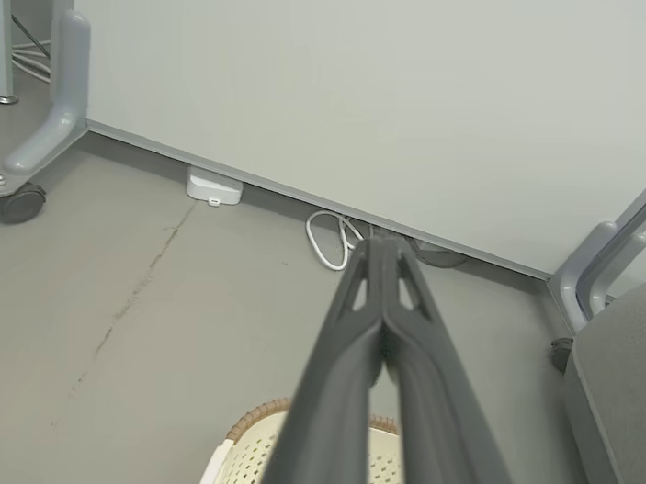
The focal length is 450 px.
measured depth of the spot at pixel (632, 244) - 31 inches
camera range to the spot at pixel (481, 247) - 33 inches
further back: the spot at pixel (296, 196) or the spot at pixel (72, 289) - the spot at pixel (296, 196)
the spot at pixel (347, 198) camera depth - 32 inches
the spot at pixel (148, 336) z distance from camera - 24 inches
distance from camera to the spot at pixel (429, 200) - 31 inches
